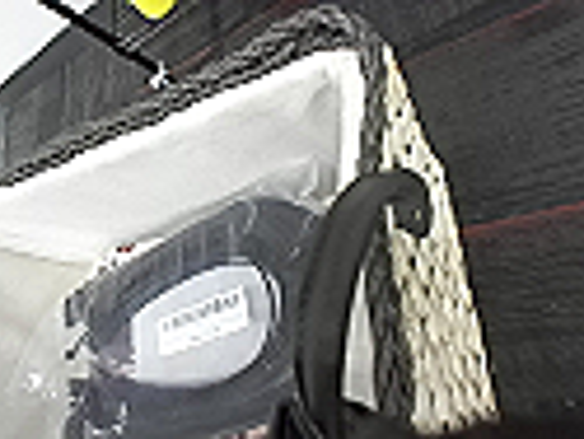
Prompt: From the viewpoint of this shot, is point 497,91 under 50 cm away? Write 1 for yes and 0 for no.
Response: 0

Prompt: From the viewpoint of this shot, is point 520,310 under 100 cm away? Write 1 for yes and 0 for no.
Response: 1

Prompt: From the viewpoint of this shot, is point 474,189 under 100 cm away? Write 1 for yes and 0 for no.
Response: 1

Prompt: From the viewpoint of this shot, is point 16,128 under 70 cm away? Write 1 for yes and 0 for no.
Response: 0

